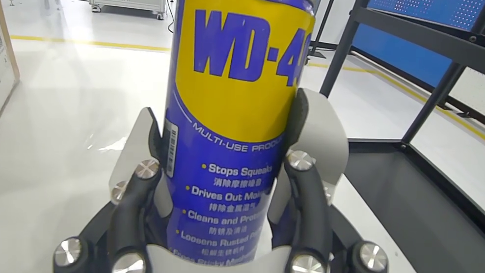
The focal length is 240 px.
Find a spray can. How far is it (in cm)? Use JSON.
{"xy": [245, 15], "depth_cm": 8.0}
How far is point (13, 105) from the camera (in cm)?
25.1
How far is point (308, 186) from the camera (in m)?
0.076
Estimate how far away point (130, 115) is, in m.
0.275
